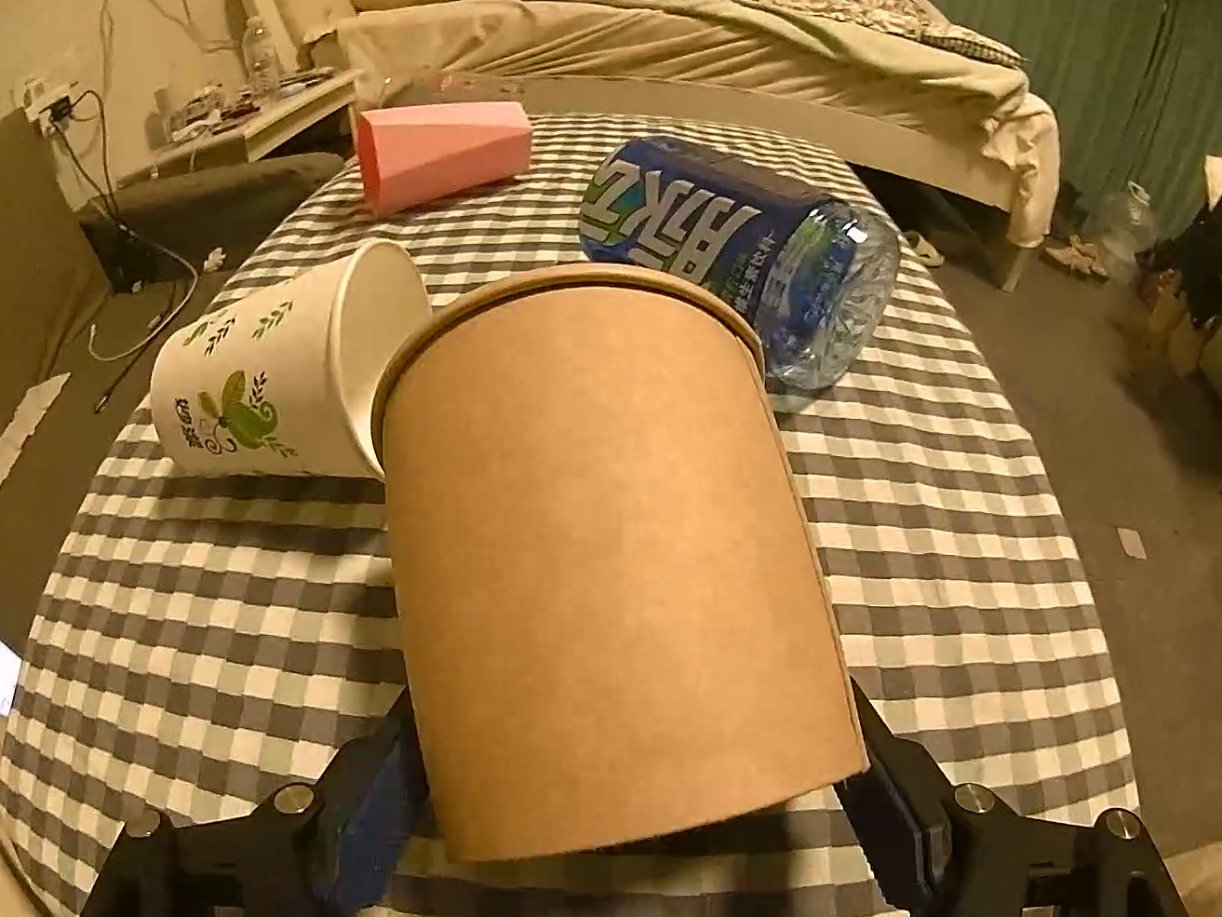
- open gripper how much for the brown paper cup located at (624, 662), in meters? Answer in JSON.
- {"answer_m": 0.066}
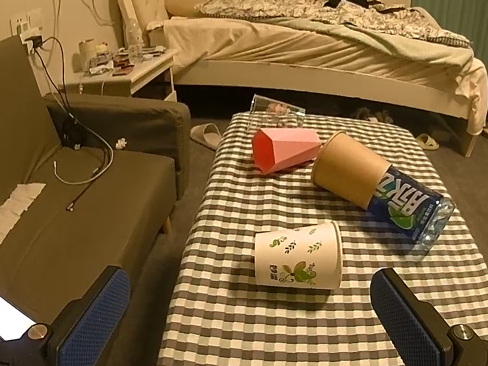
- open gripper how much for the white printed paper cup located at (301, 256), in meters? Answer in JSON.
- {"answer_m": 0.057}
